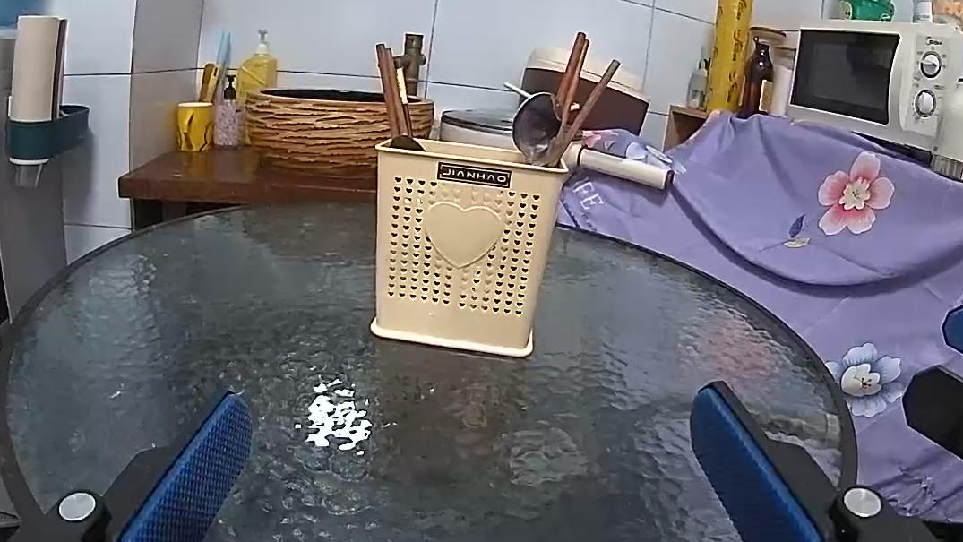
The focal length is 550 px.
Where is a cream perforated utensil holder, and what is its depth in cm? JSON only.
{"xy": [465, 217], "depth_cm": 40.9}
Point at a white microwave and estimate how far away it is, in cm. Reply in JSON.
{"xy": [878, 80], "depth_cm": 84.8}
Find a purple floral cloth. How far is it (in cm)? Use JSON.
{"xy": [838, 233], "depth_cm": 79.9}
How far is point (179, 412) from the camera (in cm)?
30.6
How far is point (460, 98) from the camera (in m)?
1.387
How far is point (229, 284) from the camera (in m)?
0.504
